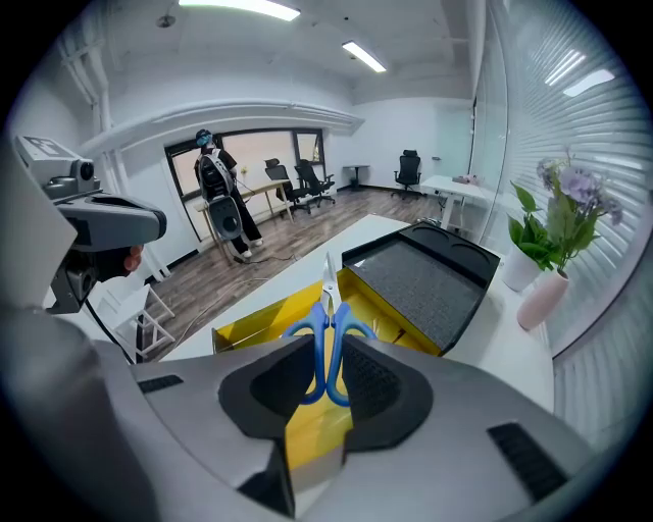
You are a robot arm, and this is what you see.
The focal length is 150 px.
What's the depth of the spot at (399, 175) in this frame? Tell me briefly.
Answer: About 3.34 metres.
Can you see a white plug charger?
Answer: no
Where in the image can you see the yellow box? If something is missing from the image, reply "None".
Answer: (255, 330)
